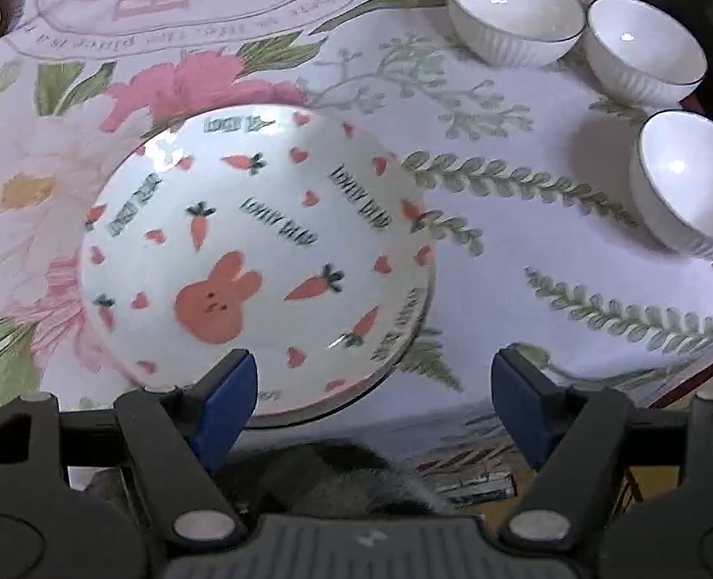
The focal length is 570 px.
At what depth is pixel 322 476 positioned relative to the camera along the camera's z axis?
0.33 m

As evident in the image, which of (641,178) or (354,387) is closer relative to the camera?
(354,387)

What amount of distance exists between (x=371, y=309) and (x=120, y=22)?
1.178 feet

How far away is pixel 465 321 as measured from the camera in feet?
1.14

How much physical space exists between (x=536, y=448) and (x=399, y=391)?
218mm

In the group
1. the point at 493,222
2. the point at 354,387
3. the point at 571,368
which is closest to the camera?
the point at 354,387

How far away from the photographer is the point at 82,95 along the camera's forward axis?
1.334 ft

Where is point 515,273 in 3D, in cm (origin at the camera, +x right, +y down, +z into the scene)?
(10.3, -1.0, 36.4)

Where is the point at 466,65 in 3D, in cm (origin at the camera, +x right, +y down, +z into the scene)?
(9.3, -18.7, 45.0)

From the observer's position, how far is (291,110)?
0.35 metres

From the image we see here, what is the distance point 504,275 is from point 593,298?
64 mm

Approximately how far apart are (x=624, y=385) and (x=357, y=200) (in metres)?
0.22

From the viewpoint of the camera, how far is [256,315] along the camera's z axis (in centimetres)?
31.4

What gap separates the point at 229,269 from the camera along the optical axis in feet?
1.07

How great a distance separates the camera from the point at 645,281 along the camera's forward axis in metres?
0.37

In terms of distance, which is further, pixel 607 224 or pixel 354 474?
pixel 607 224

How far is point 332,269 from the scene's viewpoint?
0.33m

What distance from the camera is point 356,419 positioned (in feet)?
1.05

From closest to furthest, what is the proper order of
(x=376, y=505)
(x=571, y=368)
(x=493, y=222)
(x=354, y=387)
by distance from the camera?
(x=354, y=387), (x=376, y=505), (x=571, y=368), (x=493, y=222)

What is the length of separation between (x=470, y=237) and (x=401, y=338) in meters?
0.12

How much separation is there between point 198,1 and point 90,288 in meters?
0.32

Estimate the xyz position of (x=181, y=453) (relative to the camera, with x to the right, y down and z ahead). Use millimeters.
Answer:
(-26, 25, 80)
